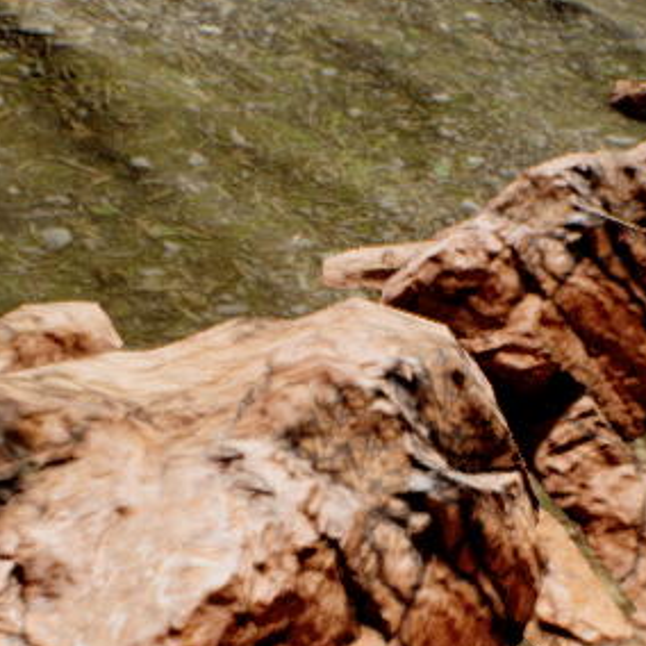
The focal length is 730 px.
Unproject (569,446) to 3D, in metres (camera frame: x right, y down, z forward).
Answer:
(9.16, 4.61, 25.86)

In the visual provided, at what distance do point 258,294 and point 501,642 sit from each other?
17.7 m

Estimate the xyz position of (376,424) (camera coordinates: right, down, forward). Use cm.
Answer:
(147, 278, 1920)

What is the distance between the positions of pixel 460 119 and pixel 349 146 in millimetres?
8436

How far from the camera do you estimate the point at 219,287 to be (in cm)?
3162

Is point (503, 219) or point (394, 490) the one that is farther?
point (503, 219)

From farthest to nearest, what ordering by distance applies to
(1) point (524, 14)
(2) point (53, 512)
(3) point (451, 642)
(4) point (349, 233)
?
1. (1) point (524, 14)
2. (4) point (349, 233)
3. (2) point (53, 512)
4. (3) point (451, 642)

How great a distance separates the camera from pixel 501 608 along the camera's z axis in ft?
64.0

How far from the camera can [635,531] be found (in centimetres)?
2320

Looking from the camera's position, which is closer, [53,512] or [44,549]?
[44,549]

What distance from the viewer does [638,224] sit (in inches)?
1247

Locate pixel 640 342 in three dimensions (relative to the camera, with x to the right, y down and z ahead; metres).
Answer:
(12.74, 0.87, 28.59)

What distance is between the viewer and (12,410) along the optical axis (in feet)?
71.0

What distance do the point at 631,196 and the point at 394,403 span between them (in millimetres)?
18333

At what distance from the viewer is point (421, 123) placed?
46310 millimetres

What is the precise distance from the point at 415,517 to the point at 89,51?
111 feet

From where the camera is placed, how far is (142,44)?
45.9 meters

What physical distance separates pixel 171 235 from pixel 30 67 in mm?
13755

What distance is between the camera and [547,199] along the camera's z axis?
31257mm

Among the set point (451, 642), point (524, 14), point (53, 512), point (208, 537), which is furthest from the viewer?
point (524, 14)

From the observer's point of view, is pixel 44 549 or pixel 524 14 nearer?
pixel 44 549

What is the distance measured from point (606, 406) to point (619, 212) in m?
9.06

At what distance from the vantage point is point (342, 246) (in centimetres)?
3569
